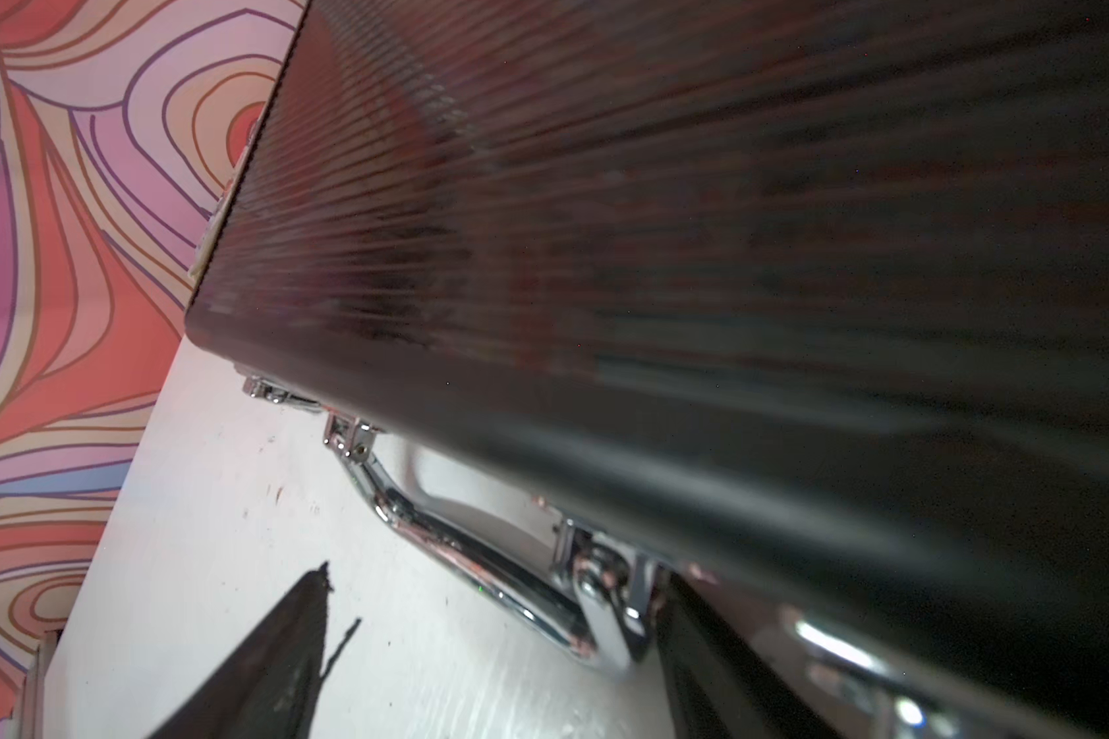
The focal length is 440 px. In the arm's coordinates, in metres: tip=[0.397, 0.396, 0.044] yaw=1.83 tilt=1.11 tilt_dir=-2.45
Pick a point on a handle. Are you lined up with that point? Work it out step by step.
Handle: pixel (473, 564)
Where the gripper would land if lowered straight down: (555, 596)
Gap right in the picture ≈ -0.026 m
Gap up in the picture ≈ 0.007 m
Picture right, in the arm's axes = (cos(yaw), sin(yaw)) = (cos(1.83), sin(1.83)) = (-0.256, 0.967)
Picture up, in the arm's axes = (-sin(yaw), cos(yaw)) = (-0.967, -0.256)
Move = gap right × picture right + gap up × picture up = -0.026 × (-0.256, 0.967) + 0.007 × (-0.967, -0.256) = (0.000, -0.027) m
Goal = tip + move = (0.397, 0.396) + (0.000, -0.027) = (0.397, 0.369) m
Length of the move = √(0.000² + (-0.027)²) = 0.027 m
Lined up (within 0.02 m)? 0.027 ≥ 0.02, so no
